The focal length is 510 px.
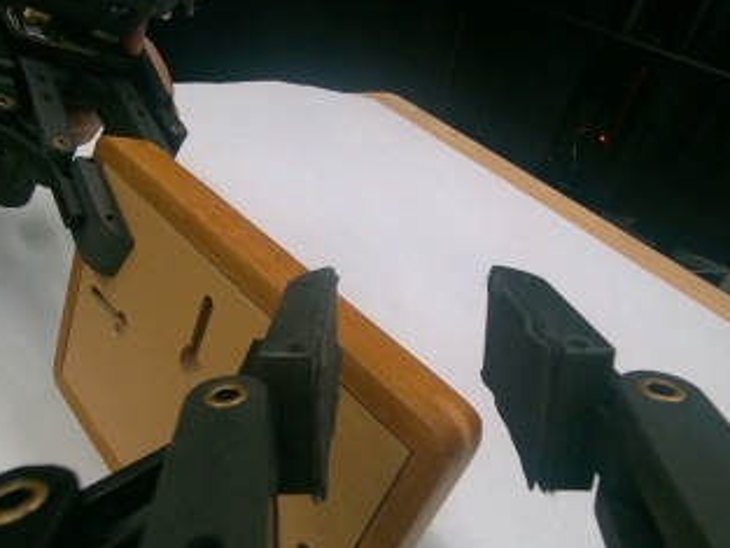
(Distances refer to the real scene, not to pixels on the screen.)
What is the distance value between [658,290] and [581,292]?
80 millimetres

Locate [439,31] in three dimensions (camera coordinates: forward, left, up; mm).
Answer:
(1482, -220, 714)

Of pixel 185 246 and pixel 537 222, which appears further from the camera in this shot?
pixel 537 222

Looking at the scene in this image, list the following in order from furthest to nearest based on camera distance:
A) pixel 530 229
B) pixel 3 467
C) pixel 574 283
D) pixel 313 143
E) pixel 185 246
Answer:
pixel 313 143 > pixel 530 229 > pixel 574 283 > pixel 3 467 > pixel 185 246

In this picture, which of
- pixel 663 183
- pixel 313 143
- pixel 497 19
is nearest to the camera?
pixel 313 143

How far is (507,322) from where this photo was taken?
0.289ft

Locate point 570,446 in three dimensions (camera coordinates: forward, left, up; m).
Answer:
(0.073, -0.030, -0.025)

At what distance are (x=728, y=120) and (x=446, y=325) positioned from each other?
1723mm

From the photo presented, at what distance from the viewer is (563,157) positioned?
71.07 inches

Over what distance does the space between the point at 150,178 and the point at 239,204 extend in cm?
22.1

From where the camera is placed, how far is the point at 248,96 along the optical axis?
567mm

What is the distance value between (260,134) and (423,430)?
452 mm

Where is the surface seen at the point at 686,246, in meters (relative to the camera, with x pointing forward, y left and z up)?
(1.755, -1.128, 0.098)

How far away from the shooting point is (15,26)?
0.193m

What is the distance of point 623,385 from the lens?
6.7 cm

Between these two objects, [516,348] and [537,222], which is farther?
[537,222]

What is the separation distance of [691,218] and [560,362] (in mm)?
1978

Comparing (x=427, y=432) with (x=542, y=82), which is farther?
(x=542, y=82)

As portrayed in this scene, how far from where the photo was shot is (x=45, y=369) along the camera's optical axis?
241 millimetres

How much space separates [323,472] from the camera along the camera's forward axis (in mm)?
74

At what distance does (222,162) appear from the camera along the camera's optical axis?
1.436 feet

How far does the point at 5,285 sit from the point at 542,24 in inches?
54.30

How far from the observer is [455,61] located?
59.60 inches
